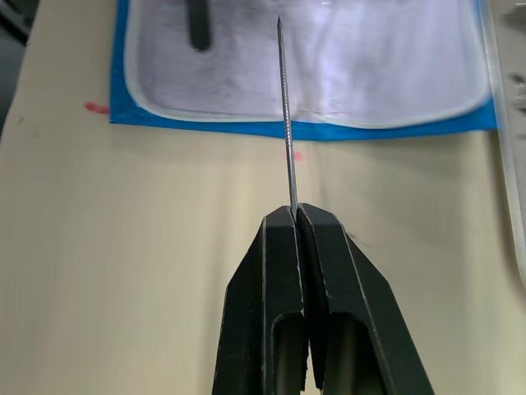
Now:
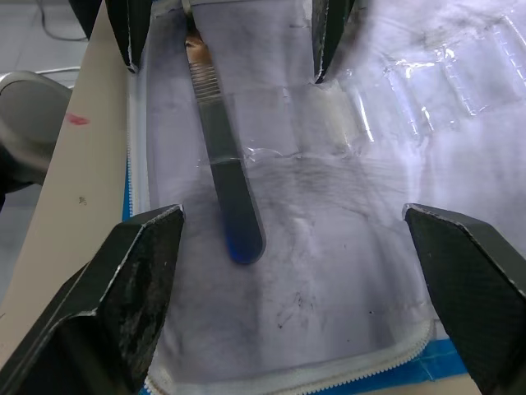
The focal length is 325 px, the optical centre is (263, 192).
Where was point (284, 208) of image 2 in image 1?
[231, 33]
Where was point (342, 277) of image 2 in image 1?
[257, 83]
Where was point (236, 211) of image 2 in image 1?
[199, 26]
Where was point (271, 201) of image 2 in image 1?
[223, 26]
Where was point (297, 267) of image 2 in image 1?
[232, 71]
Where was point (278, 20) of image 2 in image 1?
out of view
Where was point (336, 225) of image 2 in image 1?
[261, 53]
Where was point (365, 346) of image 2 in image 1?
[261, 121]
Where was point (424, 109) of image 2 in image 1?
out of view
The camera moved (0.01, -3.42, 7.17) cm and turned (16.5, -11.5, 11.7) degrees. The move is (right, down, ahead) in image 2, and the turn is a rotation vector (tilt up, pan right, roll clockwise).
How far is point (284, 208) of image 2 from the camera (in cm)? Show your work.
Match in image 1: (231, 33)
Lens distortion: small
With the camera's turn undone = (231, 33) rotated by (-16.5, 11.5, -11.7) degrees = (277, 140)
Disparity in y = 140 - 208 = -68 px
Pixels from centre = 140 - 192 = -52 px
Depth = (focal length · move down - pixels from centre · move ahead) / disparity = (325 · (-3.42) - (-52) · 7.17) / (-68) = (-1111.5 - (-372.84)) / (-68) = -738.66 / (-68) = 10.9 cm
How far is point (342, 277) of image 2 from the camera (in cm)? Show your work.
Match in image 1: (257, 83)
Lens distortion: small
With the camera's turn undone = (257, 83) rotated by (-16.5, 11.5, -11.7) degrees = (310, 176)
Disparity in y = 176 - 277 = -101 px
Pixels from centre = 176 - 192 = -16 px
Depth = (focal length · move down - pixels from centre · move ahead) / disparity = (325 · (-3.42) - (-16) · 7.17) / (-101) = (-1111.5 - (-114.72)) / (-101) = -996.78 / (-101) = 9.9 cm
